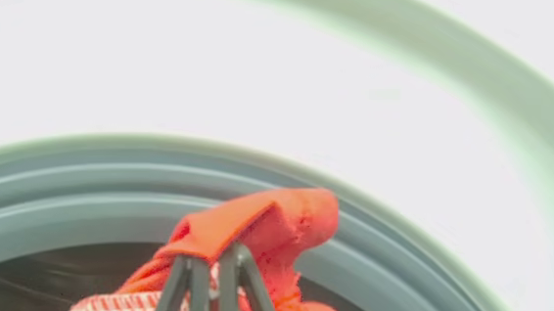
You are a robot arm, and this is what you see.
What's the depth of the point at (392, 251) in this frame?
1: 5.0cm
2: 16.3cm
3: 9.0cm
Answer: 2
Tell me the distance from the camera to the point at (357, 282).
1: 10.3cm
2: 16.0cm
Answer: 2
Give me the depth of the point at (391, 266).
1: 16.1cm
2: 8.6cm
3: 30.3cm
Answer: 1
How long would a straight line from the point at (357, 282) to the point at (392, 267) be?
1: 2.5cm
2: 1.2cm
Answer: 2
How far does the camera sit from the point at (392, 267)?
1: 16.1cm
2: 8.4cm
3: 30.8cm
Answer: 1
